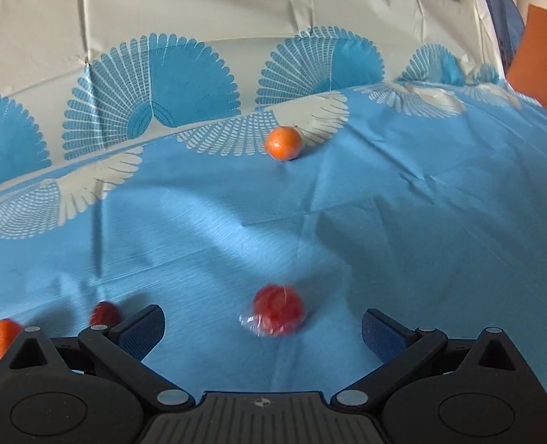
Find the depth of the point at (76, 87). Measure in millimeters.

~323 mm

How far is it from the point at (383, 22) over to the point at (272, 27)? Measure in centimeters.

~23.2 cm

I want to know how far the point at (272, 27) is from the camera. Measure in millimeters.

~401 mm

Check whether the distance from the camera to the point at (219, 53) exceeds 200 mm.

yes

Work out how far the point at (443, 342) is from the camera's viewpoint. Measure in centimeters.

~7.7 cm

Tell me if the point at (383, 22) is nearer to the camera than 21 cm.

no

